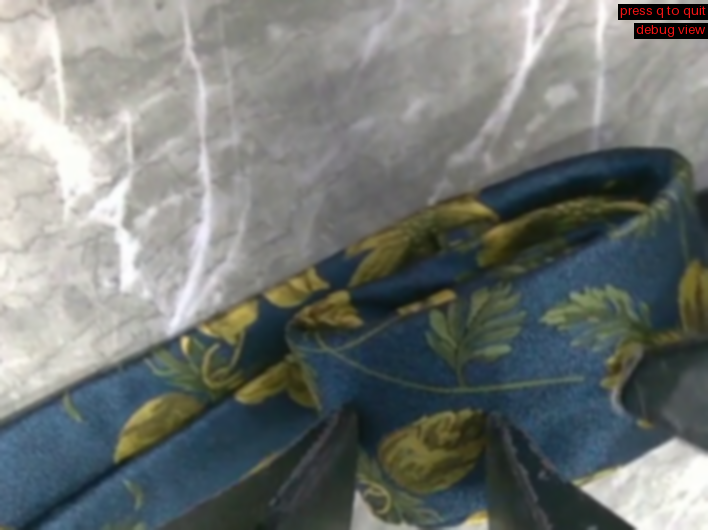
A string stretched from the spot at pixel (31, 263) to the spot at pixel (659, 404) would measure 12.2 cm.
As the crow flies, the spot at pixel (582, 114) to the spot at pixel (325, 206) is 7.0 cm.
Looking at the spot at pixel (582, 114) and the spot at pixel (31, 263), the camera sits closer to the spot at pixel (31, 263).
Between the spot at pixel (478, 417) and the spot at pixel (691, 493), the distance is 14.0 cm.
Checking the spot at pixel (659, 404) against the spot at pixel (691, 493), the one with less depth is the spot at pixel (659, 404).
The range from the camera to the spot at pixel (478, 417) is 14.3 cm.
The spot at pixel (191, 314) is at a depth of 16.3 cm.
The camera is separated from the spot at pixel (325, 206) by 16.7 cm.
